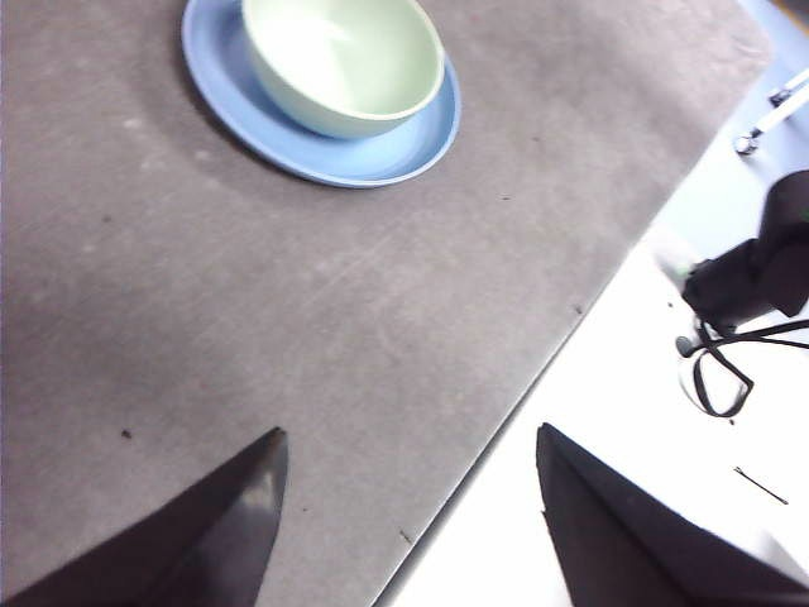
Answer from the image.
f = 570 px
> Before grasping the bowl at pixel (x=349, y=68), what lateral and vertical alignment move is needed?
left by 5.1 centimetres, then up by 8.6 centimetres
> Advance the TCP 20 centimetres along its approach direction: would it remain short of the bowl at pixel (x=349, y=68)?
yes
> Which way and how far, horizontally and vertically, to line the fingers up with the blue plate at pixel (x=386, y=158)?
left by 2.2 centimetres, then up by 2.3 centimetres
